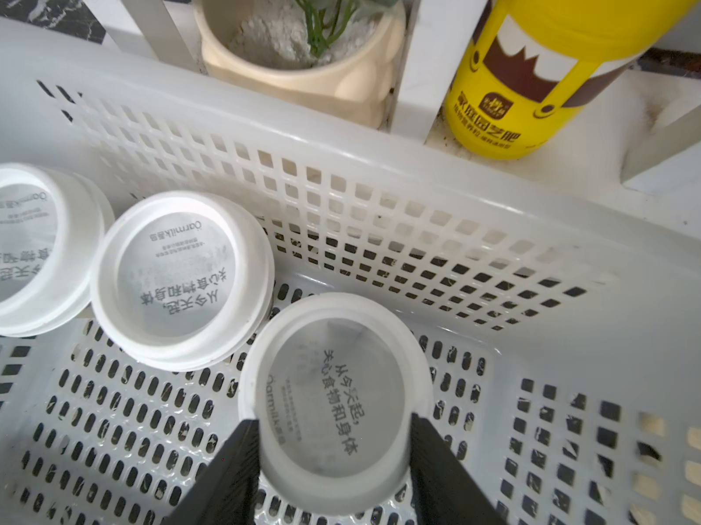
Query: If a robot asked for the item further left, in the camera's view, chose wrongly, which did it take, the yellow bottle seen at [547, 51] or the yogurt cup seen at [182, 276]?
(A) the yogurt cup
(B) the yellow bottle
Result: B
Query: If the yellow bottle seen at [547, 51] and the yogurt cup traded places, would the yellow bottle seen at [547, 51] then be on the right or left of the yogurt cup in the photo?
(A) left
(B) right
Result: A
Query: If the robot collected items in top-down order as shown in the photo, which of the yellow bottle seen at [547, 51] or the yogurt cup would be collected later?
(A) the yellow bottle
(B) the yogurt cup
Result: B
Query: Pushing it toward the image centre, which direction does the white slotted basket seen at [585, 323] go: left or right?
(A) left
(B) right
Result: A
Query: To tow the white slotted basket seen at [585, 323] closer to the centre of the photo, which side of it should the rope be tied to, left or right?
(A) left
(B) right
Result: A
